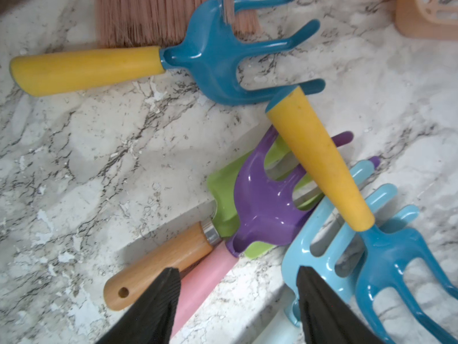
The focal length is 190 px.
- Operator check: the yellow handle at (54, 73) left or right of TCP?
- left
- how far away is the yellow handle at (54, 73) from the camera in this shot
(in cm)
- about 13.2 cm
- How far must I translate sideways so my jaws align with the wooden handle at (188, 246) (cm)?
- 3.1 cm left
- Camera-to-wooden handle at (188, 246) range (cm)?
- about 13.4 cm
- Up or down in the image to point at the yellow handle at (54, 73)?
- up
